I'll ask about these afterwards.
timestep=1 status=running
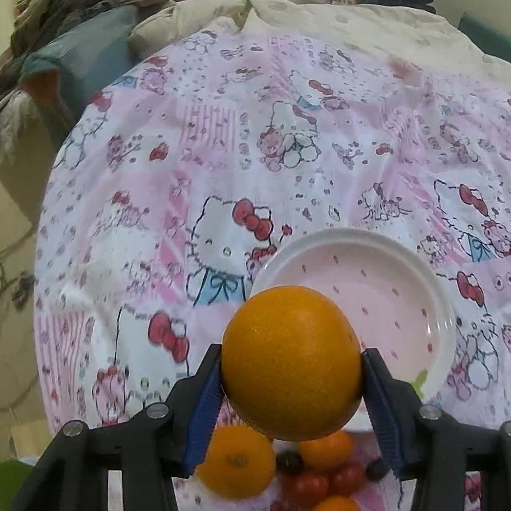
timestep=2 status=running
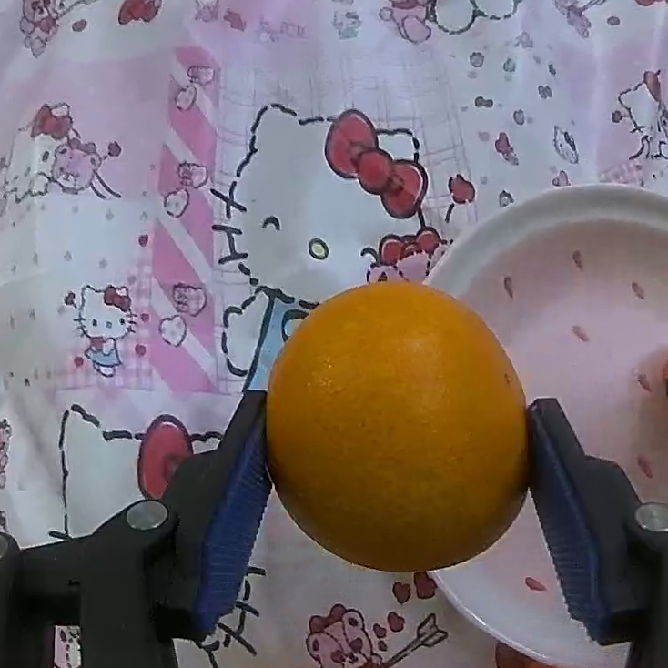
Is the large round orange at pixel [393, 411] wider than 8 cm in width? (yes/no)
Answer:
no
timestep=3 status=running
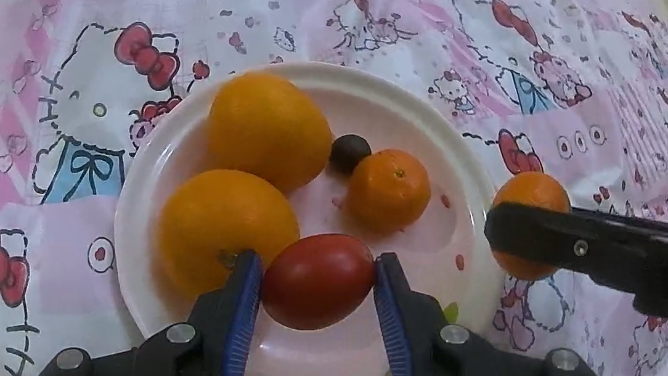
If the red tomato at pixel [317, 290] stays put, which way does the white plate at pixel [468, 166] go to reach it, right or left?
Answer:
left
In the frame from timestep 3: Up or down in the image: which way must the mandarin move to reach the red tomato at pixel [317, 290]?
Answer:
down
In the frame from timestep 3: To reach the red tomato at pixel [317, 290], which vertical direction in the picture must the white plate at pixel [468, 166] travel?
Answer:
down
